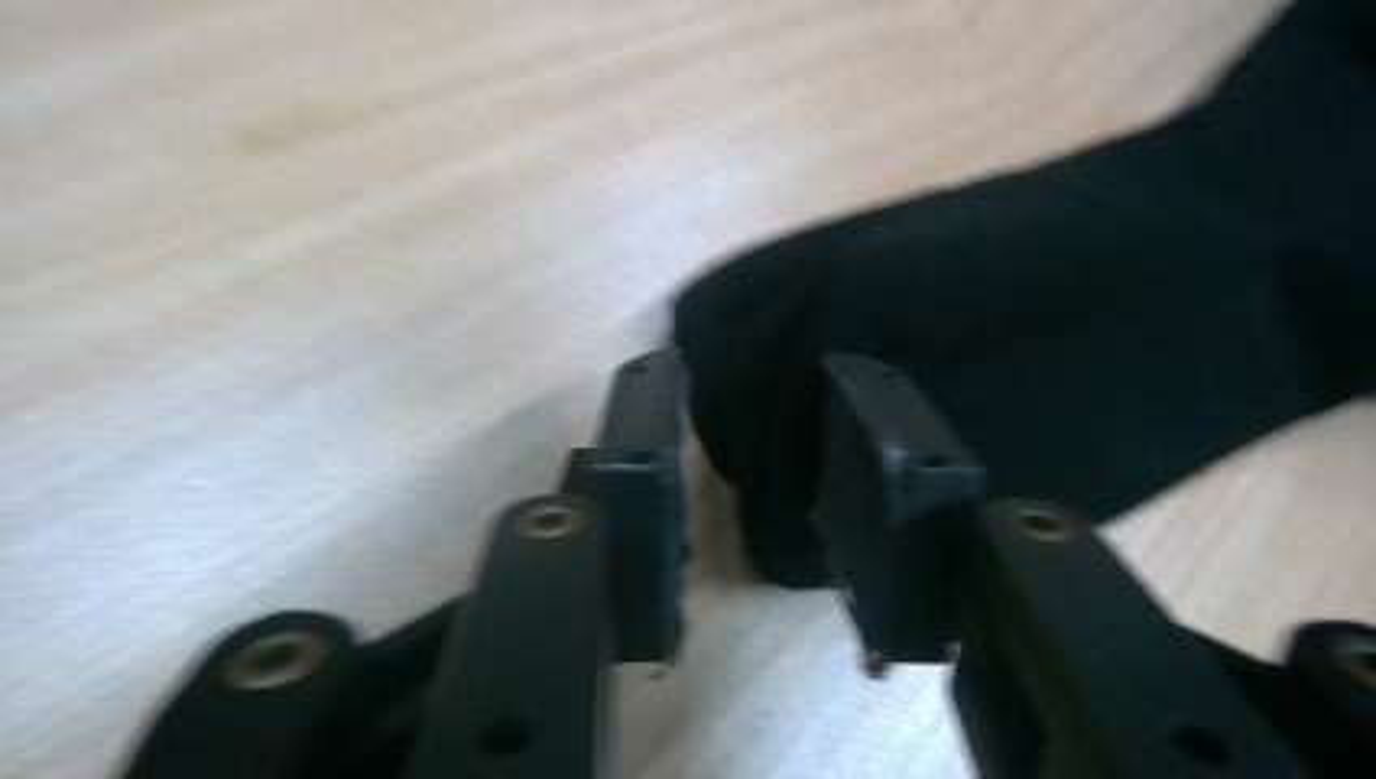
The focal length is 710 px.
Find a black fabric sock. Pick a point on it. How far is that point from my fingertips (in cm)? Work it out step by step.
Where the fingertips would meet: pixel (748, 436), depth ~ 11.4 cm
Black fabric sock: pixel (1114, 300), depth ~ 15.0 cm
Forward = object depth - fingertip depth = 15.0 - 11.4 = 3.6 cm
Right of the fingertips ~ 8.1 cm
Down from the fingertips ~ -2.7 cm
Straight-line distance = sqrt(forward**2 + right**2 + down**2) = sqrt(3.6**2 + 8.1**2 + (-2.7)**2) = 9.3 cm
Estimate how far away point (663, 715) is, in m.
0.110
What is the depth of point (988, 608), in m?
0.068
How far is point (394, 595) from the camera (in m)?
0.108
